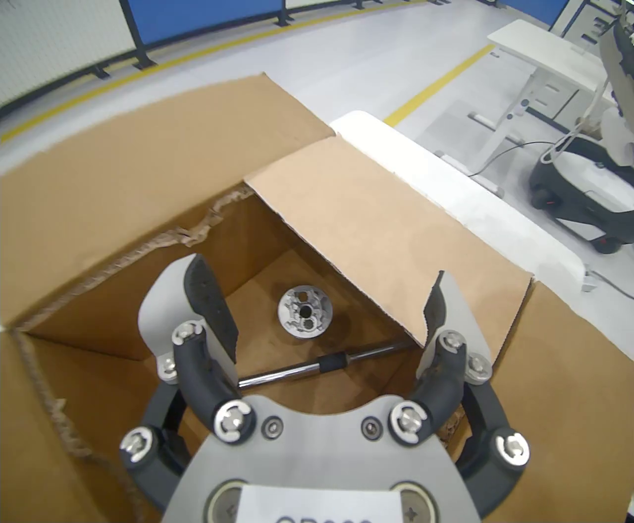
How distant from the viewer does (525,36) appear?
3.588 ft

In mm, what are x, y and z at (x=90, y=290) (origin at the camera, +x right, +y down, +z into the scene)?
(-160, 20, 154)

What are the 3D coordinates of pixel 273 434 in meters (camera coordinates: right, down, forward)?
(-0.013, 0.045, 0.060)

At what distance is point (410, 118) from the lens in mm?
1732

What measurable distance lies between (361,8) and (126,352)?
14.592 ft

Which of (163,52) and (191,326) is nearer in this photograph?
(191,326)

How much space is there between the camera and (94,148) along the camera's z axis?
0.185m

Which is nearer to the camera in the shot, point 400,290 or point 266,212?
point 400,290

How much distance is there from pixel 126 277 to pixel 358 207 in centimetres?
18.9

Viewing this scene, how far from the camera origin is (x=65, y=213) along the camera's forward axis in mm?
160

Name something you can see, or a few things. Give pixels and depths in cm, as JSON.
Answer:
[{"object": "slim metal rod", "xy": [297, 370], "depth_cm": 26.5}, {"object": "round metal disc", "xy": [305, 313], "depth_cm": 27.6}]

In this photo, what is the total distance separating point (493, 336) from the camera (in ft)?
0.540

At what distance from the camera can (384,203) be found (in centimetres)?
20.8

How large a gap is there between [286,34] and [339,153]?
2.912 m

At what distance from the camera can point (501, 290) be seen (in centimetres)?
18.2

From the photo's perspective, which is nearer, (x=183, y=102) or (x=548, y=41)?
(x=183, y=102)

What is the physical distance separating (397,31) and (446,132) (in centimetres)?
210.2

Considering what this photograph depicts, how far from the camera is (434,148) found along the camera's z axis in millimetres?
1572
